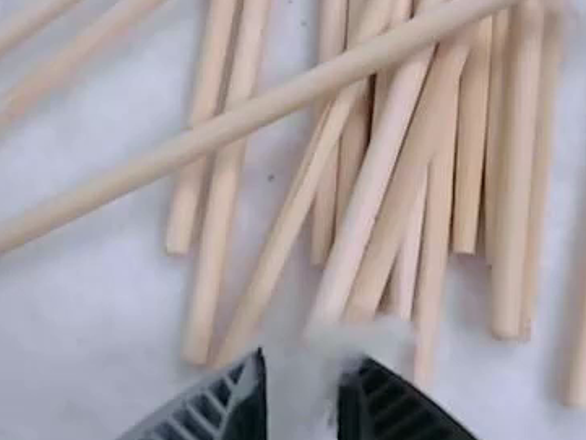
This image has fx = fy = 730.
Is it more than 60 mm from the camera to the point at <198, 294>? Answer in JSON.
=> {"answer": true}
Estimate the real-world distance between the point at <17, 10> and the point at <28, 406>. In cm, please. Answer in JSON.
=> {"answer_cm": 8.6}
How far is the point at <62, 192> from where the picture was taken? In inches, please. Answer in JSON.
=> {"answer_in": 6.2}
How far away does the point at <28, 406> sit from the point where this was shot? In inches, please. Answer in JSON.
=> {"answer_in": 5.9}
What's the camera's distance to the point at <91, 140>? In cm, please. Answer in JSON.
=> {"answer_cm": 15.8}
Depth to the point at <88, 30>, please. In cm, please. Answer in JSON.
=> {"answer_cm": 15.7}
